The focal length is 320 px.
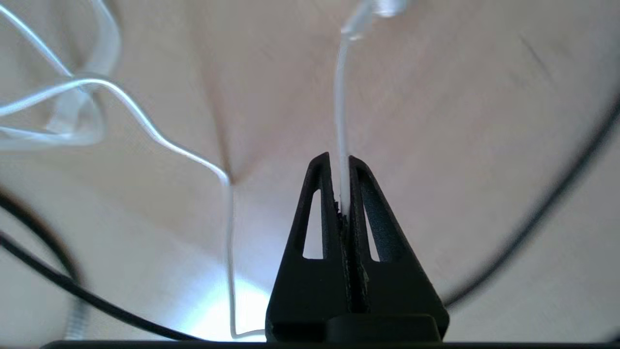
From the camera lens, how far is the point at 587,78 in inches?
5.50

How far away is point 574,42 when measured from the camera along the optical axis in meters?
0.134

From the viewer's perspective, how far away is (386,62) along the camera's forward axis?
0.146 m

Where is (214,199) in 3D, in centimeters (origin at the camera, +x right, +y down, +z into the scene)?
(-5.8, 1.2, 18.8)

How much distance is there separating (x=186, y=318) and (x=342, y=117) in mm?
194

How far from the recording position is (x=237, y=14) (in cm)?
14.2

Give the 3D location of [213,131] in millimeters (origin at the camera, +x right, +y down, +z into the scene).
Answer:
(-52, -26, 168)

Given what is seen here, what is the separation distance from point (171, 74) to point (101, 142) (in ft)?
0.202

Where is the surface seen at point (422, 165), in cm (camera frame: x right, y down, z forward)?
(5.8, -0.7, 16.5)

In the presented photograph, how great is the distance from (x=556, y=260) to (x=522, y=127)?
0.087 m

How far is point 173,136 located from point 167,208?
0.049m

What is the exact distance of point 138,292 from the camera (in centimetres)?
23.3

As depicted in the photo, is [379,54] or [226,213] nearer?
[379,54]

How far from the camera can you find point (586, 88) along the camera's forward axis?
0.141 metres

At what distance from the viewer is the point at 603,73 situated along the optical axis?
0.138 m

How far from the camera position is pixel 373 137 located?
0.161m

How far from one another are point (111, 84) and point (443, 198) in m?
0.186

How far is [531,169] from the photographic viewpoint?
0.159 m

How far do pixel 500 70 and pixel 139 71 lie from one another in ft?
0.570

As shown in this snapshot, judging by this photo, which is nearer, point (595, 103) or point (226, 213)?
point (595, 103)
